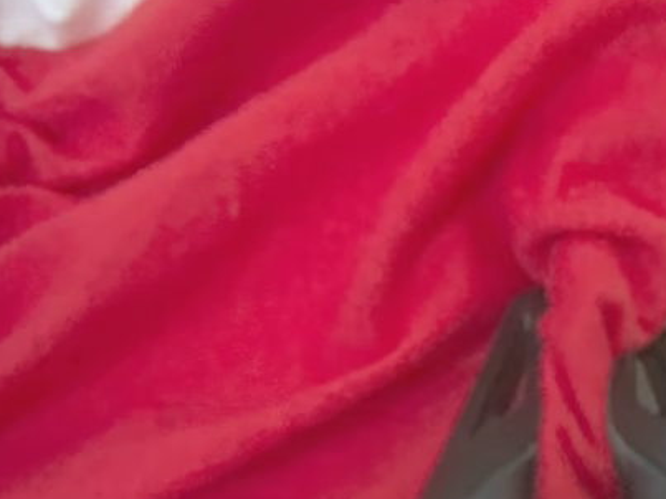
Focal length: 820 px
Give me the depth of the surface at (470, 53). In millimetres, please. Around 113 millimetres
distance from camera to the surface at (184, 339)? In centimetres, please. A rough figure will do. Around 12 centimetres
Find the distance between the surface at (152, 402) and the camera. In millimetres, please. Around 125 millimetres
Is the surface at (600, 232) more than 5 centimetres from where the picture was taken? Yep
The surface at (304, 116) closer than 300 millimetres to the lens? Yep
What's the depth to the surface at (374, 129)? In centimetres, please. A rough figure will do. Around 12 centimetres
